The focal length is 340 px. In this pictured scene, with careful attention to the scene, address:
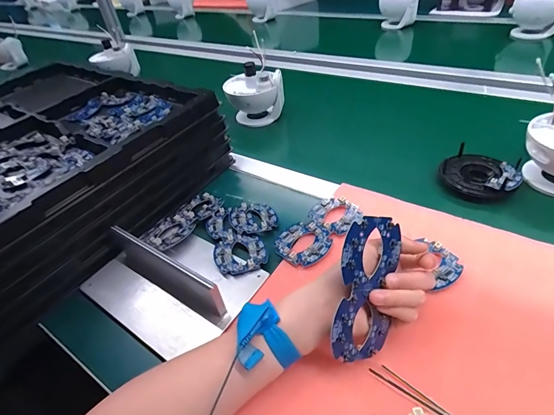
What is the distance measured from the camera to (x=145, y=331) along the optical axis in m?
0.370

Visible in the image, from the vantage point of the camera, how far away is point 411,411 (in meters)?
0.281

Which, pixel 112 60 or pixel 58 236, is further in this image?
pixel 112 60

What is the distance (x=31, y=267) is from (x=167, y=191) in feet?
0.632

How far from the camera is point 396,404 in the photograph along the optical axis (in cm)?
28.6

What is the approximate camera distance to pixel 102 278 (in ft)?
1.418

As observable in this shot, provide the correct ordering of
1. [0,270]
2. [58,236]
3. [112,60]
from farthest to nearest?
[112,60], [58,236], [0,270]

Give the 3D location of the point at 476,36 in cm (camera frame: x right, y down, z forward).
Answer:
(68.5, -58.8, 116.2)

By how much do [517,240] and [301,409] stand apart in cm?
31.4

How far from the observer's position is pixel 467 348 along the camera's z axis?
31.7 cm

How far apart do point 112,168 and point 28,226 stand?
110 mm

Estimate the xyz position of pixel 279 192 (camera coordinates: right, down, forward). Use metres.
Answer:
(0.003, -0.023, 0.526)

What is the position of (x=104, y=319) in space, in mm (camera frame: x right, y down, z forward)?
(-229, 150, 450)

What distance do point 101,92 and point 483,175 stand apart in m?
0.650

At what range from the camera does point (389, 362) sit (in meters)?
0.311

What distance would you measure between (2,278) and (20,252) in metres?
0.031

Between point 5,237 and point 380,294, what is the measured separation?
37.8 cm

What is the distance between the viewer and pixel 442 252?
15.33 inches

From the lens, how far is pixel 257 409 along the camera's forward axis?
0.950ft

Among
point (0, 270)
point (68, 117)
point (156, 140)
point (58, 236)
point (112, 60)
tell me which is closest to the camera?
point (0, 270)

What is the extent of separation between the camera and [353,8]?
1.594 meters

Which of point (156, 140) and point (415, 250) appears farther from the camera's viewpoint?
point (156, 140)

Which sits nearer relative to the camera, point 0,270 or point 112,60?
point 0,270
